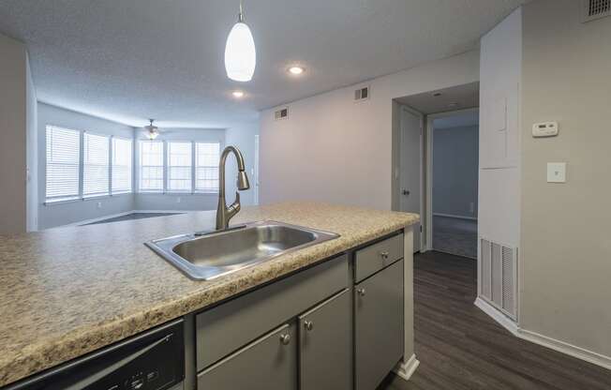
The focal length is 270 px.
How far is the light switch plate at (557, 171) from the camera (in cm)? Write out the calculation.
Edge pixels: (556, 162), (556, 182)
Physical size ≈ 14.6 cm
Apparent size = 182 - 162 = 20 px
Distance from the camera = focal length × physical size / apparent size = 270 × 14.6 / 20 = 197.1 cm
